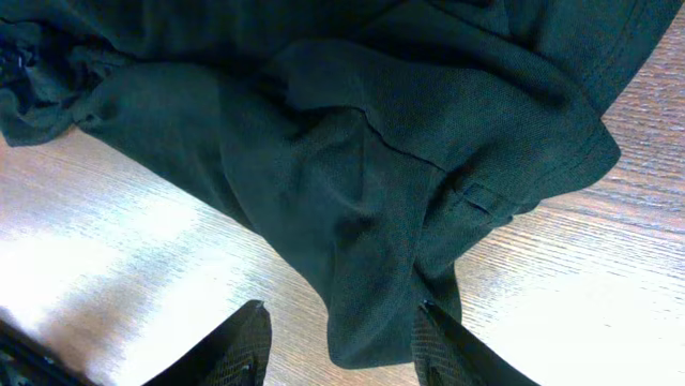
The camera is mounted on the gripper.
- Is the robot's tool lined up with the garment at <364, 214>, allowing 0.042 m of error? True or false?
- True
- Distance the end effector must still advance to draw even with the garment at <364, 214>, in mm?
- 96 mm
